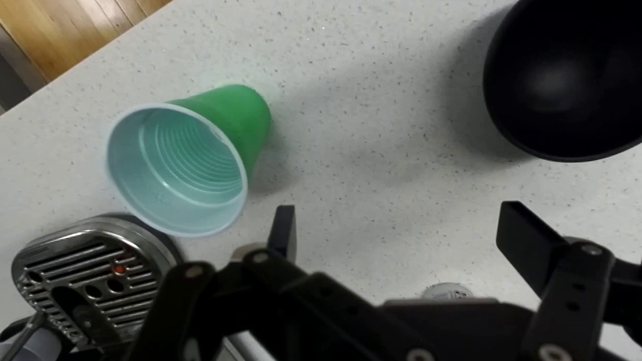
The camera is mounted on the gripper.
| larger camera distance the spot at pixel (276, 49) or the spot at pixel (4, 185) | The spot at pixel (4, 185) |
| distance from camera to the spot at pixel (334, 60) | 30.1 centimeters |
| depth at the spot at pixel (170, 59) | 32.1 centimeters |
